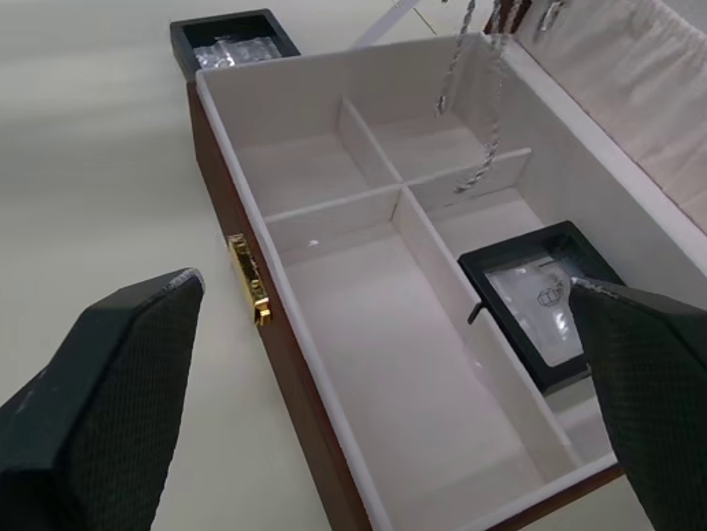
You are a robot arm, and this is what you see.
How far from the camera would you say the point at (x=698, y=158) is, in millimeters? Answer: 235 mm.
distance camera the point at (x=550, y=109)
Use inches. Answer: 10.6 in.
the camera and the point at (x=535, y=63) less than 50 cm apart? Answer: Yes.
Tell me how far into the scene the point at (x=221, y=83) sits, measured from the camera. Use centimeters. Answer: 26.2 cm.
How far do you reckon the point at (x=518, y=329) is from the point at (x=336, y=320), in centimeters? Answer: 7.9 cm.
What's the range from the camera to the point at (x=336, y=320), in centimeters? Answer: 24.0 cm.
